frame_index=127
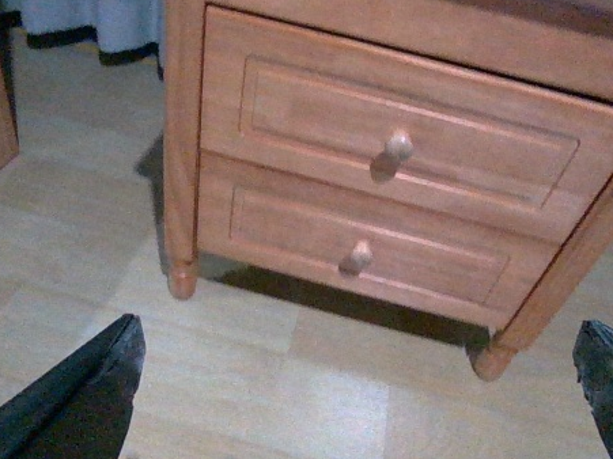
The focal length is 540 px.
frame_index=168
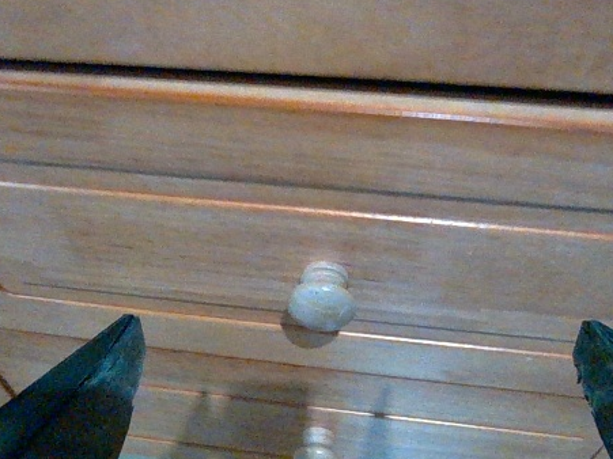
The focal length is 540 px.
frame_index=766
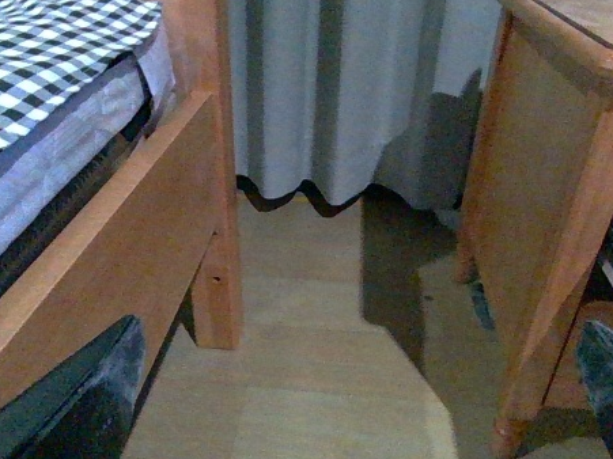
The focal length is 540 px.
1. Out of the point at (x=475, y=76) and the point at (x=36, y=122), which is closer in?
point at (x=36, y=122)
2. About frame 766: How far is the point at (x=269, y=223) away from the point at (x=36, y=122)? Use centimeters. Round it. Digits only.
81
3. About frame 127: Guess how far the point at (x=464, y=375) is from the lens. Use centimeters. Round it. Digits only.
69
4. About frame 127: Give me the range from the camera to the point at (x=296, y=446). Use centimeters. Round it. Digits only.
59
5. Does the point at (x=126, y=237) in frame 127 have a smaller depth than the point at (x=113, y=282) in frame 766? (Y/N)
N
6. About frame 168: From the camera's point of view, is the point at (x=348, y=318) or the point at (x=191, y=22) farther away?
point at (x=348, y=318)
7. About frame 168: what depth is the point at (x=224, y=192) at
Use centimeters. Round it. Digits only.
17
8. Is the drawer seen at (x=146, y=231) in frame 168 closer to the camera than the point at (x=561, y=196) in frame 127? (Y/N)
Y
